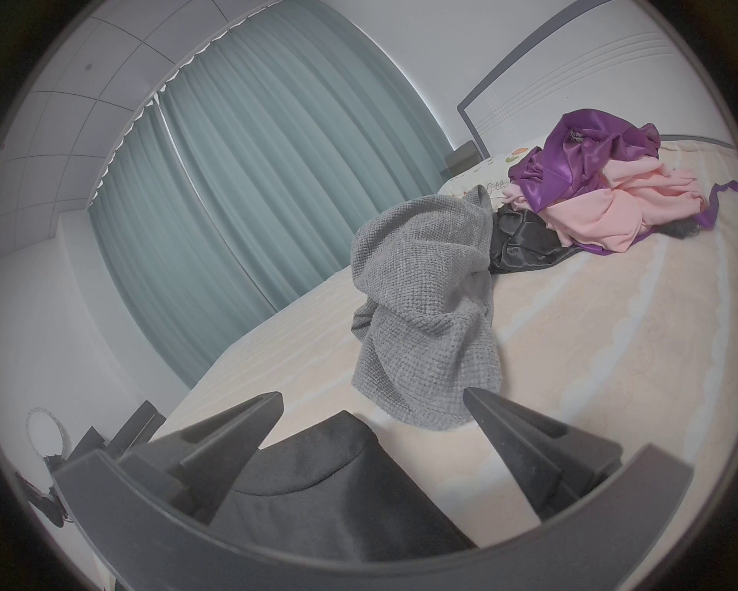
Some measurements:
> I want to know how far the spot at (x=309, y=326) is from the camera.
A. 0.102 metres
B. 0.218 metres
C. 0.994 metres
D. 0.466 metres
D.
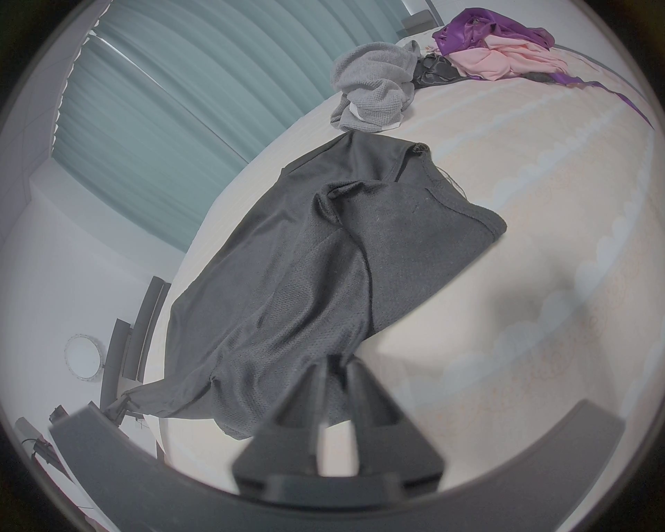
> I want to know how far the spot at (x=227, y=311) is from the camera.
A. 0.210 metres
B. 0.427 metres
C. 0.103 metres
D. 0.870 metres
A.
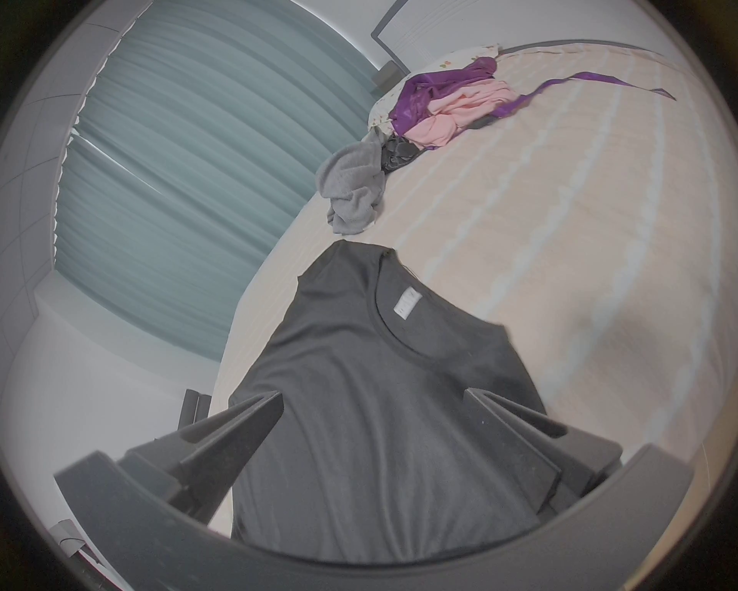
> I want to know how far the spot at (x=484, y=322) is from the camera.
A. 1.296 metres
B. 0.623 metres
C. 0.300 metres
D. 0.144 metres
D.
